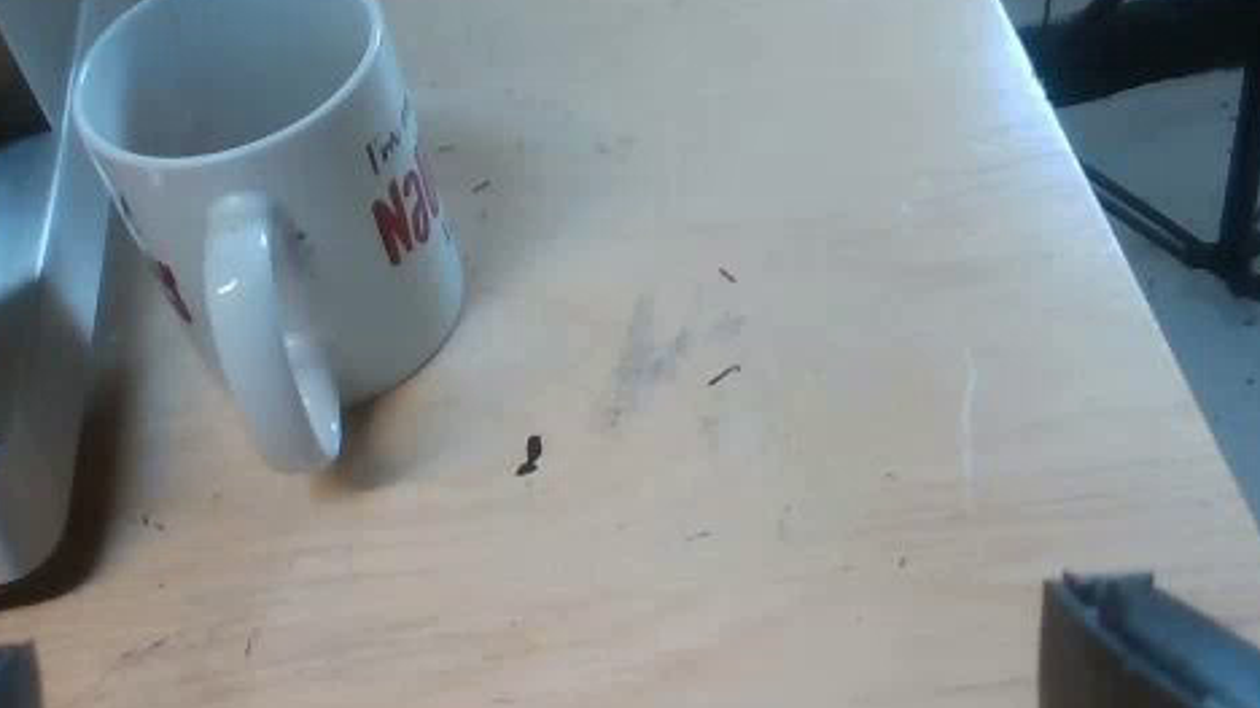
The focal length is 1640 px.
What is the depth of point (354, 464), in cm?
44.1
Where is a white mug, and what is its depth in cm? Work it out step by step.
Location: (281, 192)
Edges: (157, 276), (419, 127)
Size in the image = √((419 - 157)² + (276 - 127)²) = 301 px
Real size ≈ 7.8 cm
Distance = focal length · real size / size in the image = 1640 · 7.8 / 301 = 42.5 cm
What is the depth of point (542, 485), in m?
0.423
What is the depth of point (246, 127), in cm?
46.8
